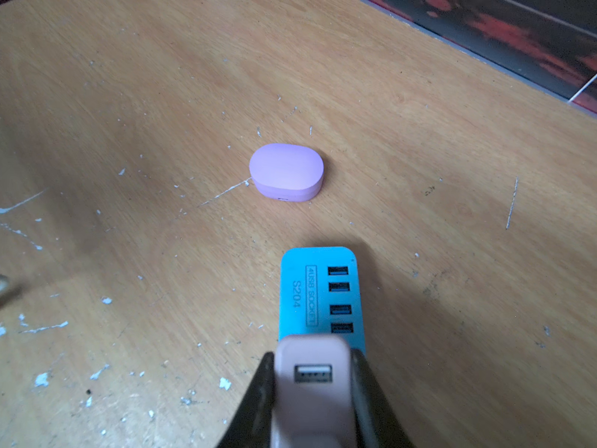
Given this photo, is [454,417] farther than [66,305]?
No

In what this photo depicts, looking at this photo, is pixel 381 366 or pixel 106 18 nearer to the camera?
pixel 381 366

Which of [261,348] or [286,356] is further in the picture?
[261,348]

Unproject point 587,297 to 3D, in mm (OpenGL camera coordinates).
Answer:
(211, -50, -176)

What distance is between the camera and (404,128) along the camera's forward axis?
24.8cm

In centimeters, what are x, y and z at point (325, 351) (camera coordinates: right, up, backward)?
(0.9, -3.8, -8.1)

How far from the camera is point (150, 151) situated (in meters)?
0.242

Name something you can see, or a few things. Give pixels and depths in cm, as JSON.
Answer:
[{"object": "lilac oval case", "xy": [286, 171], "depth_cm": 19.8}, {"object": "blue power strip", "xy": [293, 295], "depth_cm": 14.7}, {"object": "pink USB charger", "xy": [312, 349], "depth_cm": 8.2}]

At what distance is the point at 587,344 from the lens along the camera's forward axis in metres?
0.164

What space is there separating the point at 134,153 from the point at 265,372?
24.0cm

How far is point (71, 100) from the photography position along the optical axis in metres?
0.275

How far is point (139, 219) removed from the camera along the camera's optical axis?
8.33 inches

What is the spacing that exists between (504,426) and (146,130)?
35.6 cm

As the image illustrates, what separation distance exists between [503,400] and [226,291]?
7.52 inches

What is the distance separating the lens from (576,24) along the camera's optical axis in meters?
0.238

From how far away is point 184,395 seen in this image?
0.523ft

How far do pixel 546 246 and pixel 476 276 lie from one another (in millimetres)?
67

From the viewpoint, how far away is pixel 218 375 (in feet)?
0.535
